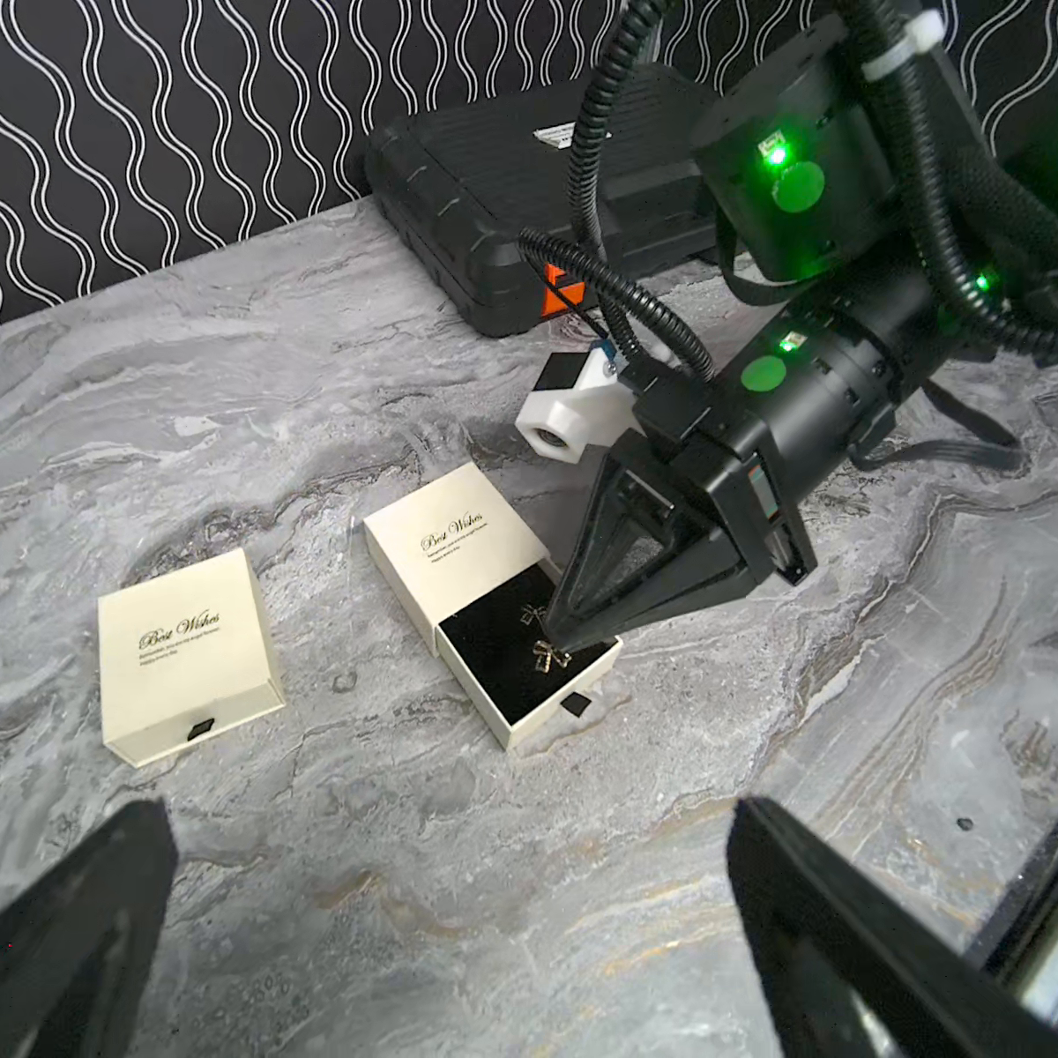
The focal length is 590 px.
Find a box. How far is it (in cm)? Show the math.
Location: (190, 677)
Edges: (151, 580), (207, 738)
Size in pixels = √((207 − 151)² + (738 − 580)²) = 168 px
Actual size ≈ 8.7 cm
Distance from the camera = focal length × actual size / size in pixels = 590 × 8.7 / 168 = 30.6 cm
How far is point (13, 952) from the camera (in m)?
0.065
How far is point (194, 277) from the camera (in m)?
0.568
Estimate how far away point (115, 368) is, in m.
0.488
